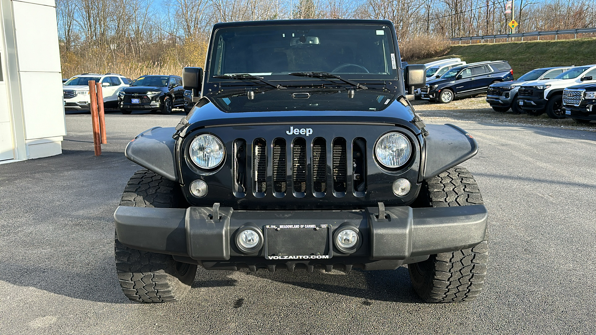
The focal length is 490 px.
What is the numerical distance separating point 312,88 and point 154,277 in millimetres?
1727

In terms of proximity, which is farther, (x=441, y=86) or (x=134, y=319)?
(x=441, y=86)

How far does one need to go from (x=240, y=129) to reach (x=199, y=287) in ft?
4.53

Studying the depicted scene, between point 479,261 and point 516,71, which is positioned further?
point 516,71

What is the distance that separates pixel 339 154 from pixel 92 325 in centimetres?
178

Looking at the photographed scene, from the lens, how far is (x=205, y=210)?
2.55 meters

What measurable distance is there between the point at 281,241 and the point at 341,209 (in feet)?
1.44

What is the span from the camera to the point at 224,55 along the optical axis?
4078 mm

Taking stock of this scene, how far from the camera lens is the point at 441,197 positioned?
2842mm

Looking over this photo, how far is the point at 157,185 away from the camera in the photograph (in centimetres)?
297

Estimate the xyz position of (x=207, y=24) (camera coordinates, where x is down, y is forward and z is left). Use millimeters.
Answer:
(-11018, 37781, 6978)

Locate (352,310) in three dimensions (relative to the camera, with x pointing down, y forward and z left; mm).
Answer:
(913, 3139, -349)

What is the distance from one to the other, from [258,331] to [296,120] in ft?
4.12

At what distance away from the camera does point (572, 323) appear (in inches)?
114

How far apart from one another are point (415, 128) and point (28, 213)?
442 cm

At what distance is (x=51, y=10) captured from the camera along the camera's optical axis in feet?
28.5

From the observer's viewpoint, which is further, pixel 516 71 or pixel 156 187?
pixel 516 71

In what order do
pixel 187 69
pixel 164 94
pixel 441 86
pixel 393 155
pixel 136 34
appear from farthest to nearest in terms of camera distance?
1. pixel 136 34
2. pixel 441 86
3. pixel 164 94
4. pixel 187 69
5. pixel 393 155

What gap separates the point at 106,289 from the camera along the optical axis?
341 cm

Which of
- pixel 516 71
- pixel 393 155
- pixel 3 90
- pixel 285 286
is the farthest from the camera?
pixel 516 71

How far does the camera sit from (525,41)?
130 feet

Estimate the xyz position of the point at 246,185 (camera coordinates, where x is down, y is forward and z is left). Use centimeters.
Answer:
(10, 271, 29)

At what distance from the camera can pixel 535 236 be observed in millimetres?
4480
